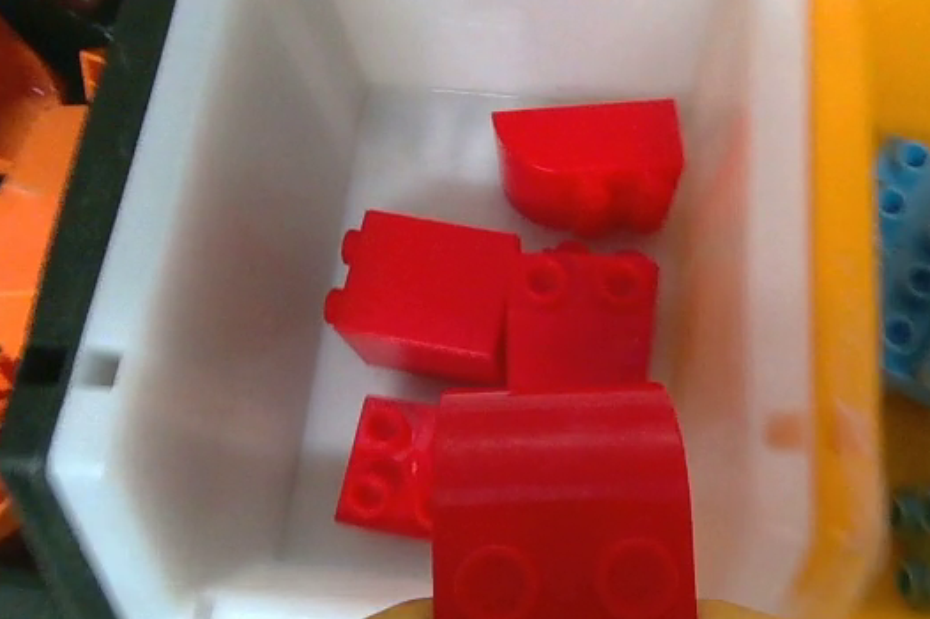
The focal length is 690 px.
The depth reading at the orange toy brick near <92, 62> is 0.18 metres.
